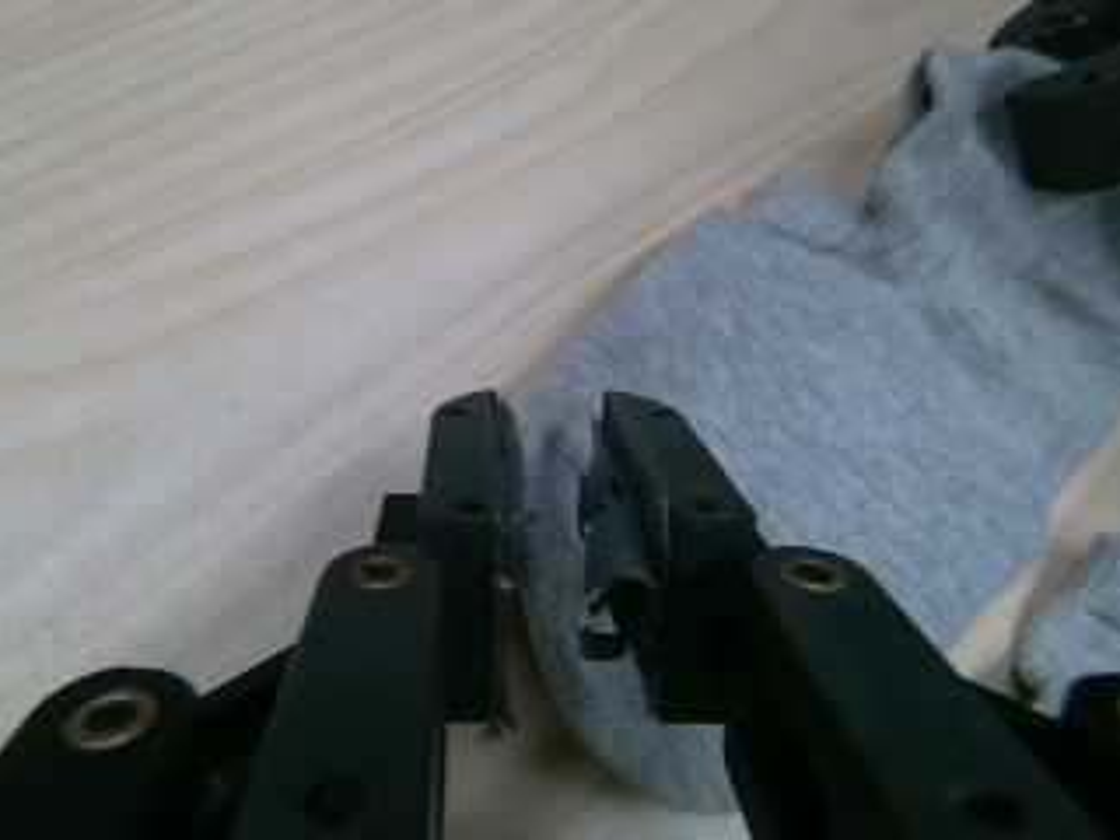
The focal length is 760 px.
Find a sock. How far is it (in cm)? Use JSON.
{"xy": [901, 341], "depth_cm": 13.8}
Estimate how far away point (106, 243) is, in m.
0.133
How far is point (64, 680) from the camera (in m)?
0.102
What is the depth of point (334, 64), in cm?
16.0
